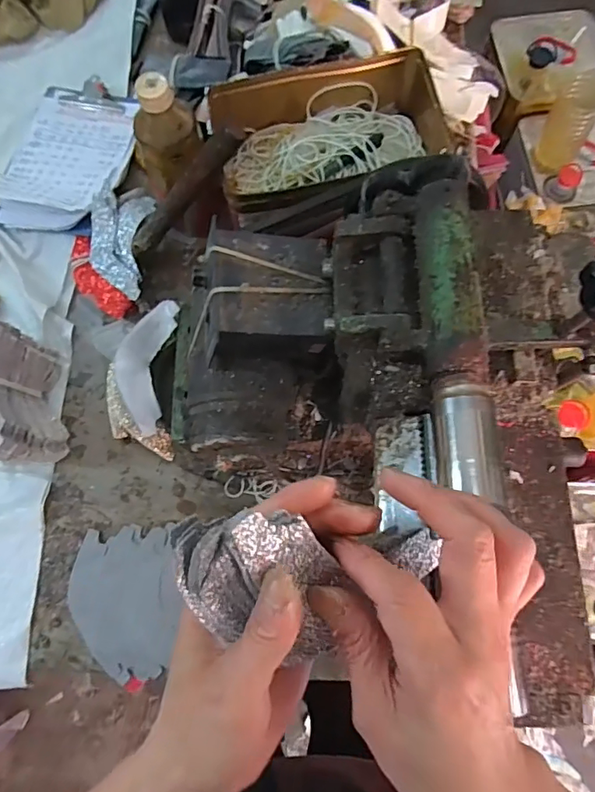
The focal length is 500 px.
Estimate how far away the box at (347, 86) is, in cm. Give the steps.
Edges: (223, 190), (458, 139)
True size ≈ 25.3 cm
Size in pixels = √((458 − 223)² + (190 − 139)²) = 240 px
Distance from the camera = focal length × true size / size in pixels = 500 × 25.3 / 240 = 52.7 cm
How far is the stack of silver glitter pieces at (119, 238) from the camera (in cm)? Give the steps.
Edges: (138, 189), (120, 291)
True size ≈ 12.0 cm
Size in pixels = √((138 − 120)² + (291 − 189)²) = 104 px
Distance from the camera = focal length × true size / size in pixels = 500 × 12.0 / 104 = 57.7 cm
